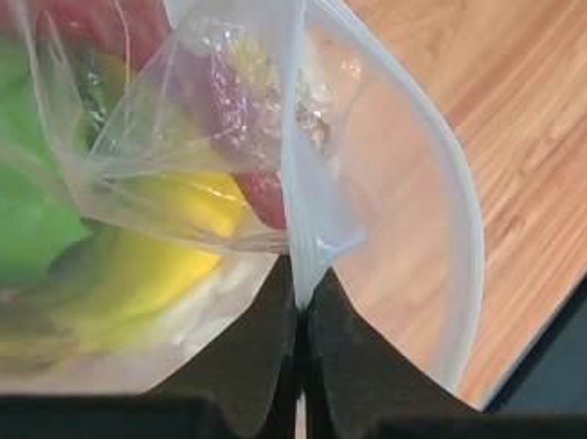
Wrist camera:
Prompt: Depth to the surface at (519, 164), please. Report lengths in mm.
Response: ~365 mm

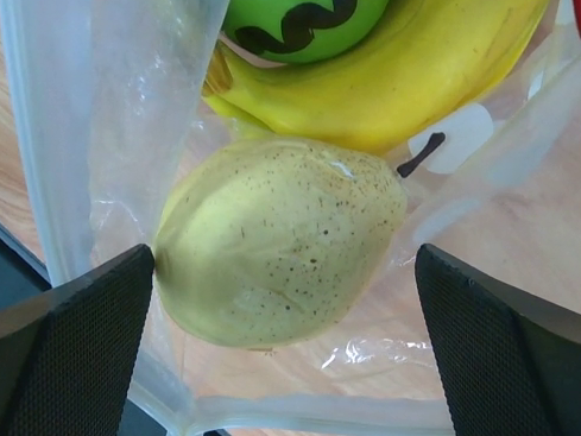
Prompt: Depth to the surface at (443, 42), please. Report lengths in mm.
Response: ~156 mm

